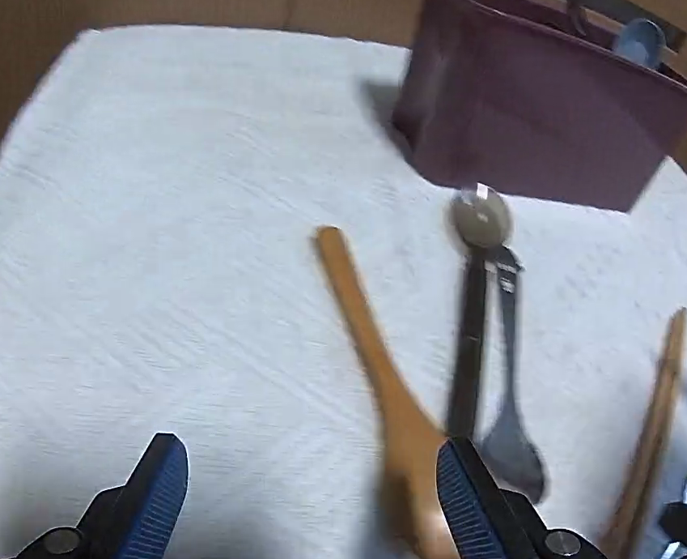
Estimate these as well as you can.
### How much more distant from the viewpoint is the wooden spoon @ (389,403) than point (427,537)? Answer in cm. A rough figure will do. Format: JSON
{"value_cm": 3}

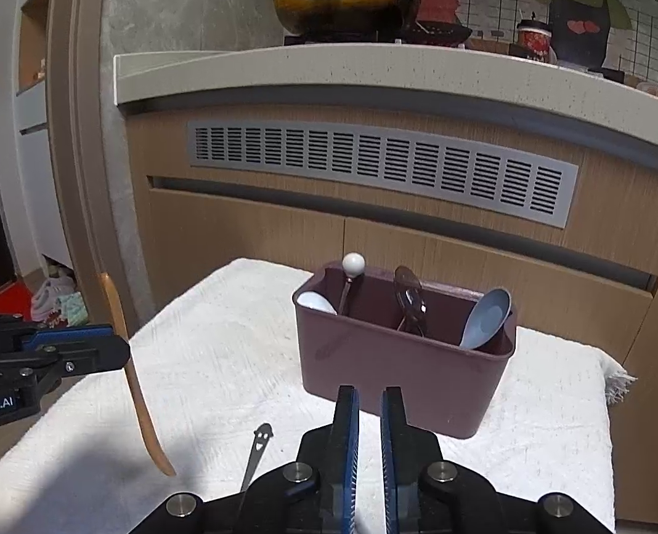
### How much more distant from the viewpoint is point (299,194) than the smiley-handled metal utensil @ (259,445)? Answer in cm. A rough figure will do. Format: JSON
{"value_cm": 26}

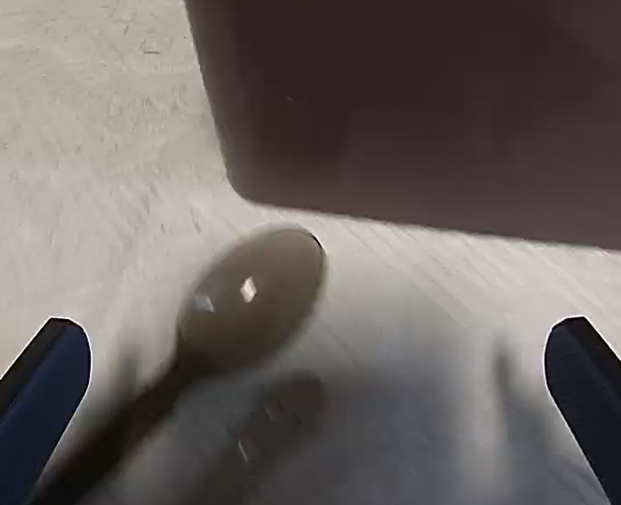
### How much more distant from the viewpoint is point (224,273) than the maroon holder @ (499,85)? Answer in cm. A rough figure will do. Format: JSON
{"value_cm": 4}

